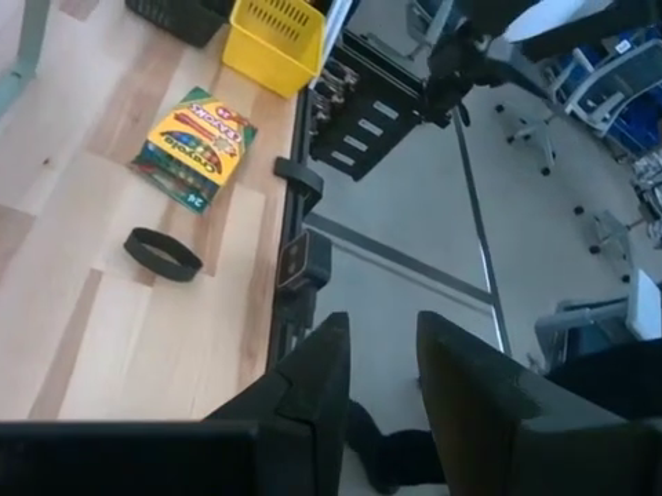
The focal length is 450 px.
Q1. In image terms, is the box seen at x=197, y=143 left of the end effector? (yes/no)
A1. Yes.

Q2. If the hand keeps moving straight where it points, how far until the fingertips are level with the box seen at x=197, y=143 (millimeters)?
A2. Approx. 306 millimeters.

